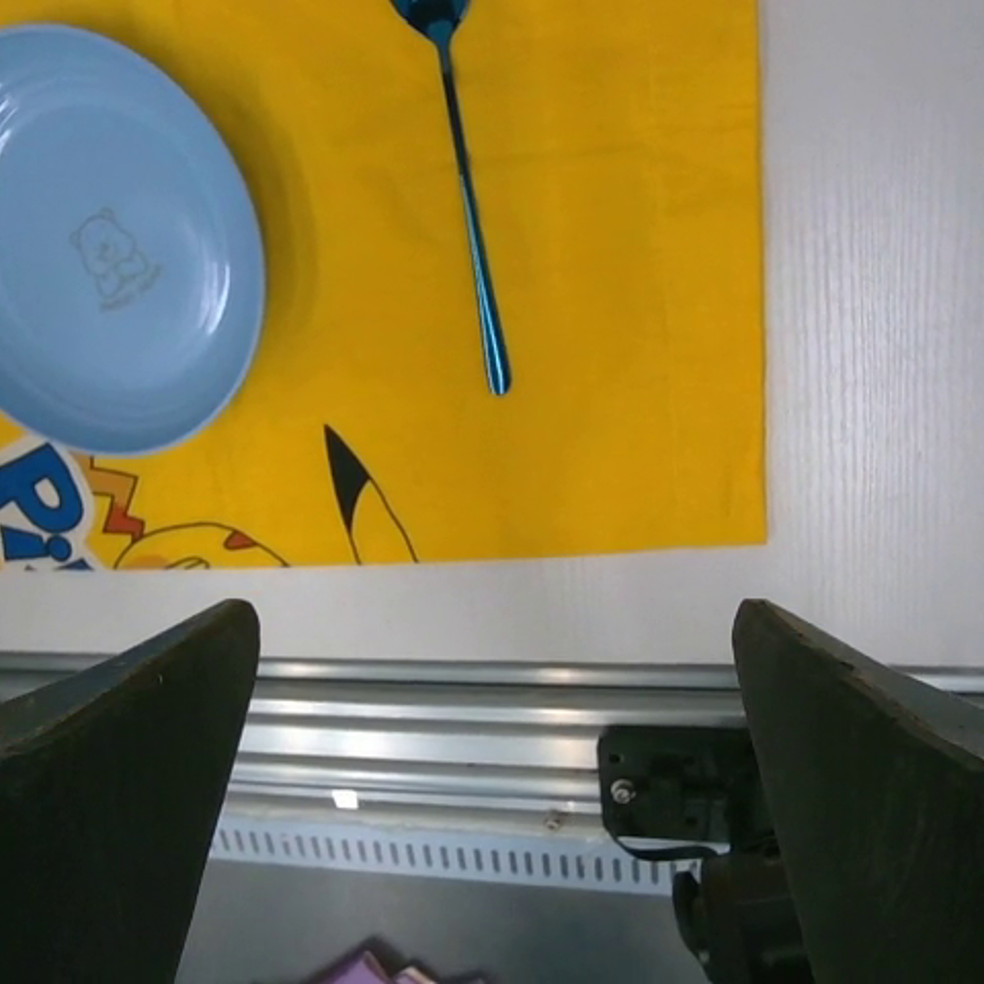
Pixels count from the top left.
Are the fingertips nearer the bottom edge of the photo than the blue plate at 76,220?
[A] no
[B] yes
B
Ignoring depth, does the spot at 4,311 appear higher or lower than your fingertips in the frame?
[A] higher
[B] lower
A
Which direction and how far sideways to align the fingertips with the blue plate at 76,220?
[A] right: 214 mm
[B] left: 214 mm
B
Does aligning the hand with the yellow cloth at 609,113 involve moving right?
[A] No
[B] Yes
B
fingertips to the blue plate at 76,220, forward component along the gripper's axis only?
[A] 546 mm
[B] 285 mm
B
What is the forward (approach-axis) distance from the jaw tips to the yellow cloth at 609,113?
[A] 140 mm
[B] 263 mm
B
